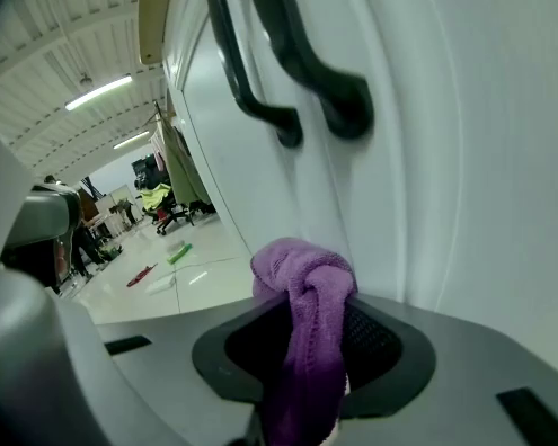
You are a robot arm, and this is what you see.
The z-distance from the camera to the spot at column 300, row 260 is 0.101 m.
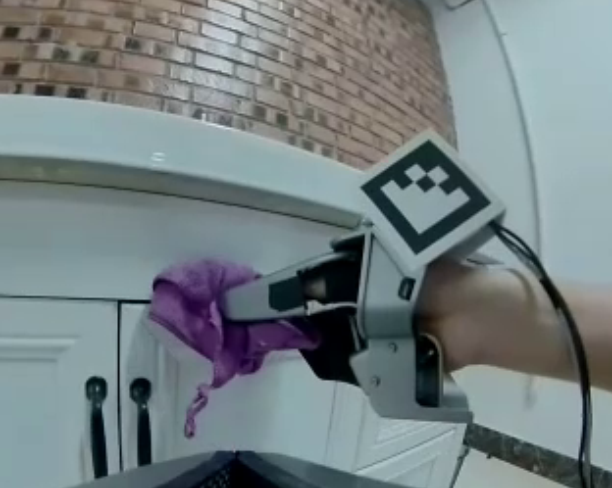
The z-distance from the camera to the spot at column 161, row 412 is 0.202 m.
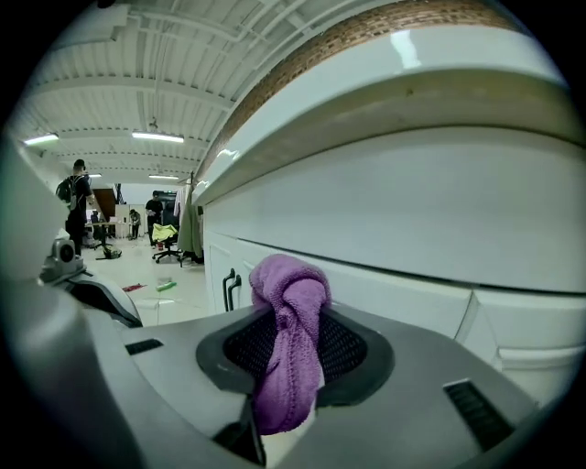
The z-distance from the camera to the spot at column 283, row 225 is 0.142 m.
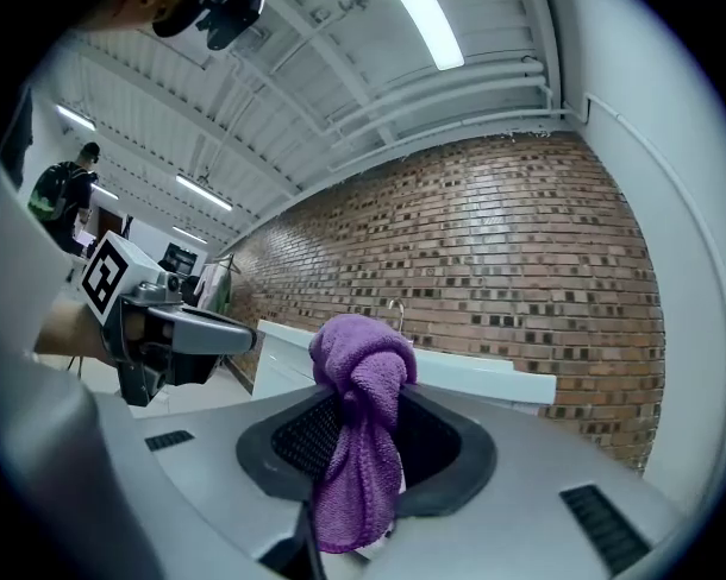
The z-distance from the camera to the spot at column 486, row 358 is 0.645 m.
